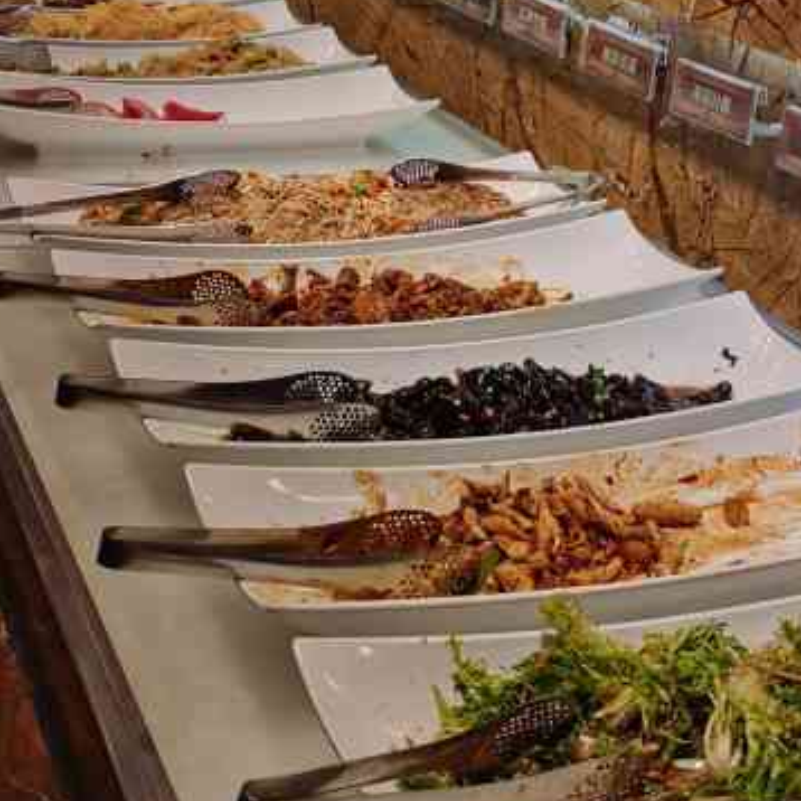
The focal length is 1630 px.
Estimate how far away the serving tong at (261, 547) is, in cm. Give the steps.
Opposite edges: (95, 560), (462, 537)
Real size ~ 23.0 cm
Size in the image = sqrt((462 - 95)**2 + (560 - 537)**2) = 368 px
Distance from the camera = focal length * real size / size in the image = 1630 * 23.0 / 368 = 101.9 cm
